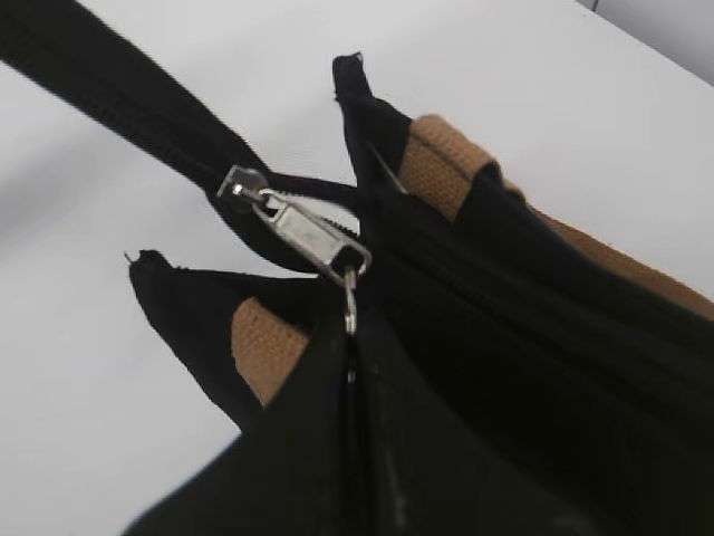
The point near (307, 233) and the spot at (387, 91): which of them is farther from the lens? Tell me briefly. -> The spot at (387, 91) is farther.
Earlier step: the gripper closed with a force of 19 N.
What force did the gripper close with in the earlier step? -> The gripper closed with a force of 19 N.
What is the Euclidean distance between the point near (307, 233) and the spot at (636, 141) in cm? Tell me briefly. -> My estimate is 30.2 centimeters.
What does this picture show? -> It shows a close-up of a silver zipper pull on black fabric with tan trim, against a pale surface.
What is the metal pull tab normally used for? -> Opening and closing a zipper
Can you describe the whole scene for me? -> A black fabric item with tan-brown edging lies open on a plain, pale grey-white surface. A silver zipper slider with a metal pull tab sits near the middle, on a dark strip running in from the upper left. A dark, blurry shape rises from the bottom edge and meets the end of the pull tab.
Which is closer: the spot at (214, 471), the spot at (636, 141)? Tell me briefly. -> The nearer one is the spot at (214, 471).
